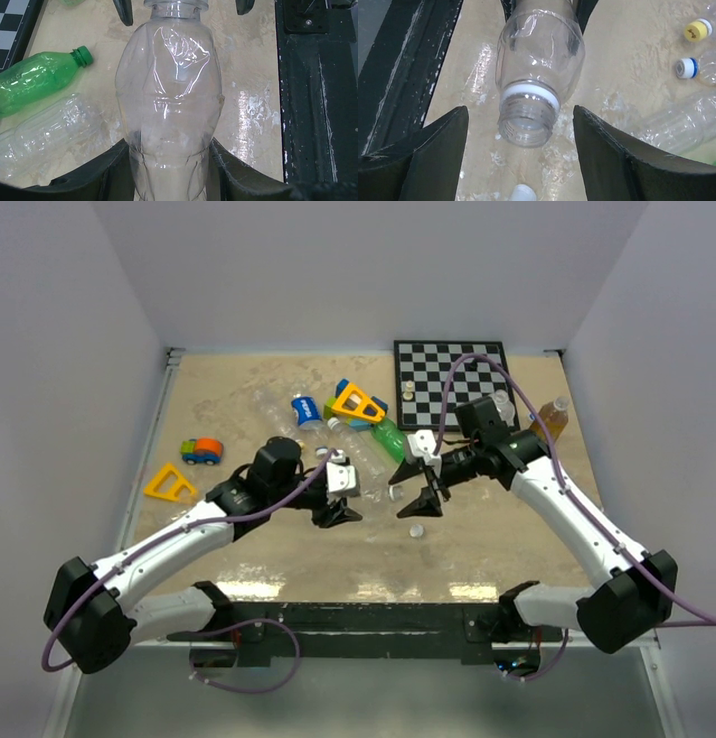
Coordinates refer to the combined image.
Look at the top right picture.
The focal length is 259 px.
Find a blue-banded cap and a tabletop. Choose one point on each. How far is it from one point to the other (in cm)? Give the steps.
Blue-banded cap: pixel (686, 67), depth ≈ 37.0 cm
Tabletop: pixel (621, 51), depth ≈ 40.5 cm
Offset in the image plane ≈ 8.5 cm
Depth offset = 40.5 - 37.0 = 3.5 cm
Distance = √(offset in the image plane² + depth offset²) = √(8.5² + 3.5²) = 9.2 cm
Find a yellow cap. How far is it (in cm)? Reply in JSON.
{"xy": [697, 29], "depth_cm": 37.1}
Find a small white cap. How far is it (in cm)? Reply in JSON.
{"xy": [522, 198], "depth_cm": 33.7}
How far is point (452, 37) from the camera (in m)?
0.406
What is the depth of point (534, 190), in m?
0.341
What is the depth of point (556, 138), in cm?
36.2
